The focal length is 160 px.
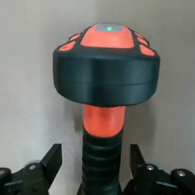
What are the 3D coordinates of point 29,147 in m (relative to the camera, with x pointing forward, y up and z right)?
(0.194, -0.061, -0.083)

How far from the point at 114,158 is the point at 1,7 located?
0.626 ft

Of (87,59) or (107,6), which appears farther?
(107,6)

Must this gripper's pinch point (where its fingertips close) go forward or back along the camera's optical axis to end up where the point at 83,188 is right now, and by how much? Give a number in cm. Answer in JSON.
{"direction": "back", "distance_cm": 2.3}

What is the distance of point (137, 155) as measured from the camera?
0.121 m

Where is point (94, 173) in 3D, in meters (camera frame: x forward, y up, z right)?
(0.121, -0.059, -0.003)

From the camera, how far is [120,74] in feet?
0.285

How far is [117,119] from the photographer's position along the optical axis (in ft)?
0.366

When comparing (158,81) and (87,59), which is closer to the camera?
(87,59)

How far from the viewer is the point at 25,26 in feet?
0.571

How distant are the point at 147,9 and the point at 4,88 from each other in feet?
0.589

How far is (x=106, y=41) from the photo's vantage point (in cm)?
10.2

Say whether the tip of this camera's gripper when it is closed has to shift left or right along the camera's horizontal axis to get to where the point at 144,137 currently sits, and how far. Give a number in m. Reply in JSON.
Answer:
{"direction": "right", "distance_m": 0.056}

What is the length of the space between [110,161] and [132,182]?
33mm

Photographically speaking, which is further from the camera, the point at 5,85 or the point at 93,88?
the point at 5,85

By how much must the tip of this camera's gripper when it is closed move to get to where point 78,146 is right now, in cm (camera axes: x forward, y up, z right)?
(3.4, -0.5, -2.2)

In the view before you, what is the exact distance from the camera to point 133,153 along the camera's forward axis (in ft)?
0.421

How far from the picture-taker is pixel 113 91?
8.8 cm

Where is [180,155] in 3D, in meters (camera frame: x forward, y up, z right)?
(0.182, -0.070, 0.099)

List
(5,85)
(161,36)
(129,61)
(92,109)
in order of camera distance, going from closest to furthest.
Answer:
1. (129,61)
2. (92,109)
3. (161,36)
4. (5,85)

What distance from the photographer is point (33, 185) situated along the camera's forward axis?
78 mm

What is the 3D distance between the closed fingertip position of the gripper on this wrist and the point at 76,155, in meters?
0.046

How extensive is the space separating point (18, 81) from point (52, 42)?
0.059 m

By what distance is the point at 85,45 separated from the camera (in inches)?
3.90

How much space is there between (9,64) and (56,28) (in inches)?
2.63

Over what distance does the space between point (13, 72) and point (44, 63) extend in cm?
3.8

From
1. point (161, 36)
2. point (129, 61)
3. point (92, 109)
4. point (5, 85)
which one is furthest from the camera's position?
point (5, 85)
